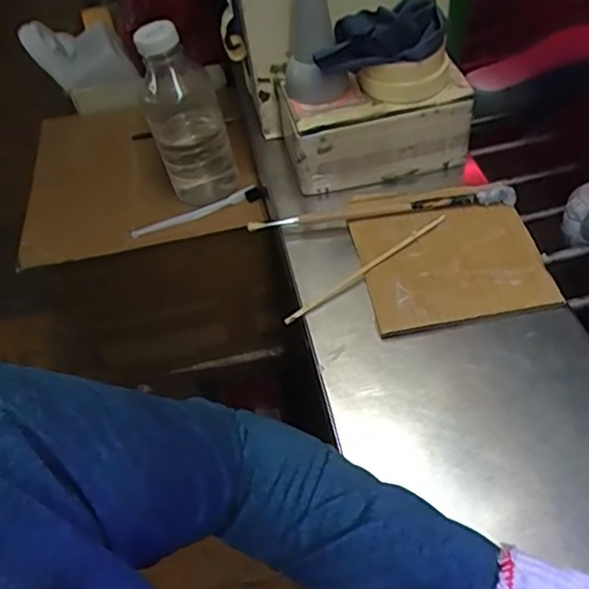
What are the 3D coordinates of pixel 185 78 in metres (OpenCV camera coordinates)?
(-0.132, -0.261, 0.734)

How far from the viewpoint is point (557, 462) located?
45.8 centimetres

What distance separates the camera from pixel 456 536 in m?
0.30

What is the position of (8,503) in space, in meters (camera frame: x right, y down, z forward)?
(-0.083, 0.061, 0.176)

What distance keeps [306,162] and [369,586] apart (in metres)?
0.45

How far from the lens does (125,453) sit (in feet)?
0.80

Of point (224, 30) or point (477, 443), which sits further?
point (224, 30)

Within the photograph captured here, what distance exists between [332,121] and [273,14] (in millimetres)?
184

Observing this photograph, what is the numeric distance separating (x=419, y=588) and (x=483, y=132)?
625mm

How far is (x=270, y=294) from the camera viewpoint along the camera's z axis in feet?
2.96

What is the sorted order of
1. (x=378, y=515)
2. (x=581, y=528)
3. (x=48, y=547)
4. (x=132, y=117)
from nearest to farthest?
(x=48, y=547) < (x=378, y=515) < (x=581, y=528) < (x=132, y=117)

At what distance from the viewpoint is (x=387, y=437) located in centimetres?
48.9

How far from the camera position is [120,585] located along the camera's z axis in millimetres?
207

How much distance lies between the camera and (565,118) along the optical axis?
0.79 meters

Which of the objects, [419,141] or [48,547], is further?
[419,141]

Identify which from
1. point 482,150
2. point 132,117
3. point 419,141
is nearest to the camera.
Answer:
point 419,141

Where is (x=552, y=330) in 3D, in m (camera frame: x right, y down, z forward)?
(0.227, 0.031, 0.535)

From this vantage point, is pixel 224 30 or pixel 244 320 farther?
pixel 244 320

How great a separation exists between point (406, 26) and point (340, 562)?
50.3 centimetres

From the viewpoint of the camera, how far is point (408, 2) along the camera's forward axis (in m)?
0.61

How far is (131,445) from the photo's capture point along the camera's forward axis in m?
0.25

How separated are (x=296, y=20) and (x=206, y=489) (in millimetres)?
525

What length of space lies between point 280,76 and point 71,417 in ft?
1.79
